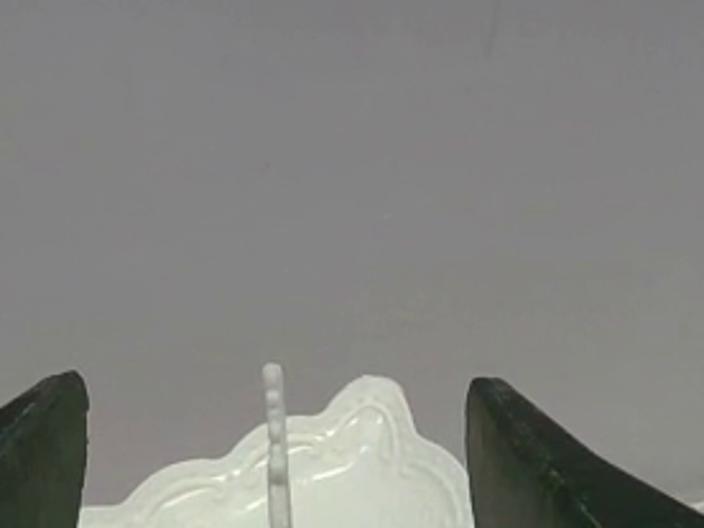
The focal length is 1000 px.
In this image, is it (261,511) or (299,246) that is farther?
(299,246)

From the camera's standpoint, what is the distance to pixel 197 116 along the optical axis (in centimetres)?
37.8

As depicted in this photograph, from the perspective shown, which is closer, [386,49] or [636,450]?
[386,49]

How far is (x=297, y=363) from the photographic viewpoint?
469 mm

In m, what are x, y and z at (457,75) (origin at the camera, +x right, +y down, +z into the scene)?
(0.042, -0.075, 0.401)

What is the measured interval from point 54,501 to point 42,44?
0.251 m

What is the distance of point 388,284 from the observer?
456mm

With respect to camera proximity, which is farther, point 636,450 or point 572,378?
point 636,450

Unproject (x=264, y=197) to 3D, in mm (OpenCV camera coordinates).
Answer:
(-36, -27, 408)

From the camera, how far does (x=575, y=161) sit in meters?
0.445

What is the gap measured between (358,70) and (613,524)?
1.029ft

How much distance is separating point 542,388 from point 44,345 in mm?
257

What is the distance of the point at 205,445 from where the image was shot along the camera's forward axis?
0.482 m

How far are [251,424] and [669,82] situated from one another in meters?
0.247

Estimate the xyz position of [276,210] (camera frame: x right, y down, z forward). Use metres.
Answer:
(-0.031, -0.022, 0.414)

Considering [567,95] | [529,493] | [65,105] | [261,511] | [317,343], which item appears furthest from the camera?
[317,343]

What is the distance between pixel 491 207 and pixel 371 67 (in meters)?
0.095

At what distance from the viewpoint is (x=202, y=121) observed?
380 mm

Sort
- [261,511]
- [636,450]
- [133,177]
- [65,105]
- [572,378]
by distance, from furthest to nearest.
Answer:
1. [636,450]
2. [572,378]
3. [133,177]
4. [65,105]
5. [261,511]

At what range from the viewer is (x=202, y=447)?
0.483 m

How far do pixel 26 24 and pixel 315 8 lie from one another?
0.335ft

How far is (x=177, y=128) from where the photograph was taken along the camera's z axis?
1.242 ft

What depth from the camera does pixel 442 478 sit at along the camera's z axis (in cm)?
29.0
